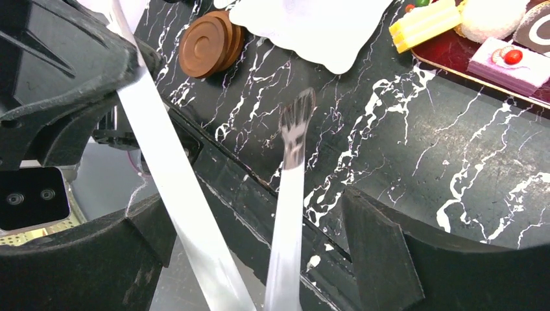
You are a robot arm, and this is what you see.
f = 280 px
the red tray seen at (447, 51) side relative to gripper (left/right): right
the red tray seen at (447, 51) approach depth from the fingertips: 9 in
